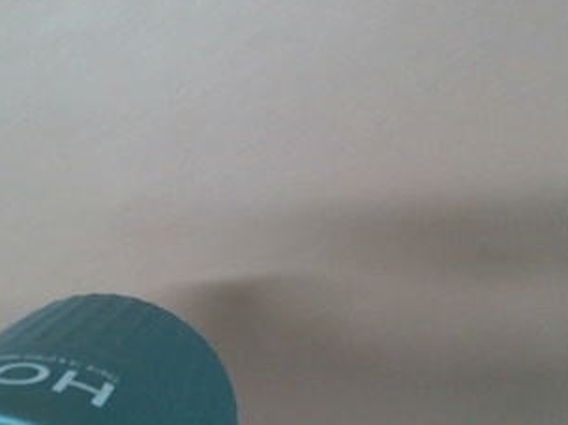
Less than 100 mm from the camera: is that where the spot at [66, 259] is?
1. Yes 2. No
2
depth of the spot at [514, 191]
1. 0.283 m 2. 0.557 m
1
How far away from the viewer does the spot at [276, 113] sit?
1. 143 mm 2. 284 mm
2
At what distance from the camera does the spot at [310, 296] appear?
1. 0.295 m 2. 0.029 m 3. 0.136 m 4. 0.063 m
1
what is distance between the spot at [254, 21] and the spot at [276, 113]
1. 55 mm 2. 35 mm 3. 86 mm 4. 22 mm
2
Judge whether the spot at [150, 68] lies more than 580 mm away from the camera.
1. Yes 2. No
2
